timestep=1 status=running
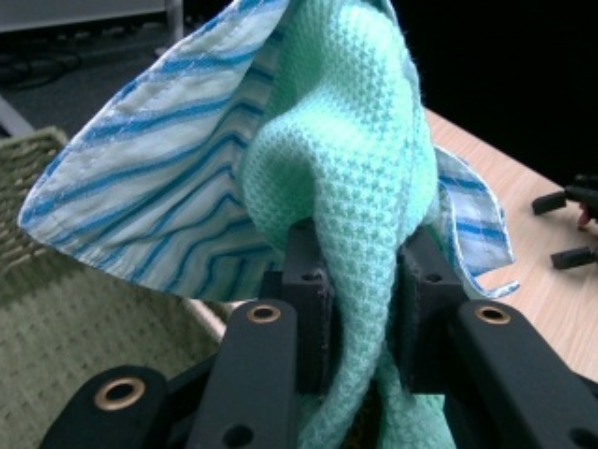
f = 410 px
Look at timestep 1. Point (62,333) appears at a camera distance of 31 cm.
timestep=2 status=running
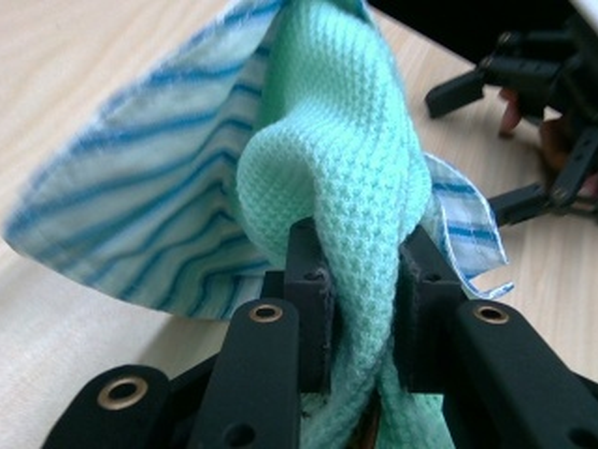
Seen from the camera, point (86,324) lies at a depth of 16 cm.
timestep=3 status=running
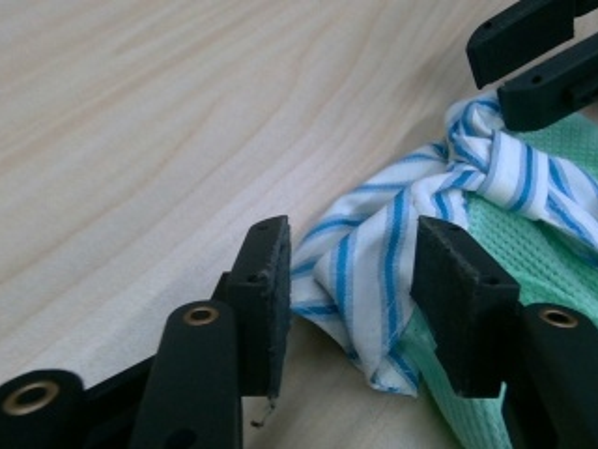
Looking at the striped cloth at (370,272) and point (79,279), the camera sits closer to the striped cloth at (370,272).
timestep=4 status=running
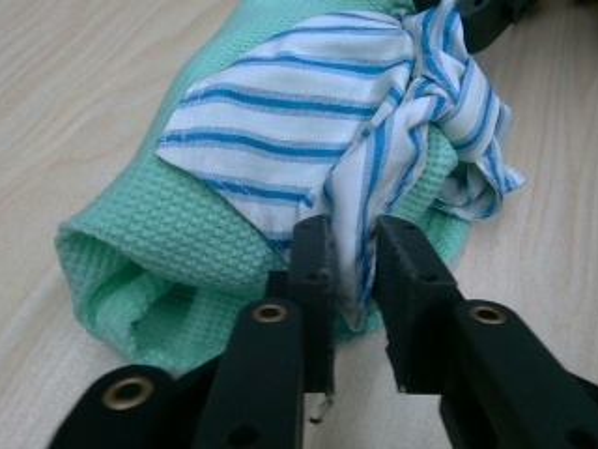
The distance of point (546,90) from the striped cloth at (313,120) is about 15 cm.
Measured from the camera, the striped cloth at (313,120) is 10 cm away.
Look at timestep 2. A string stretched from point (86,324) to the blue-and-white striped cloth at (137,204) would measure 6 cm.
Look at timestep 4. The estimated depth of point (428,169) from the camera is 10 cm.
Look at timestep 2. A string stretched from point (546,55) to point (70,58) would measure 29 cm.
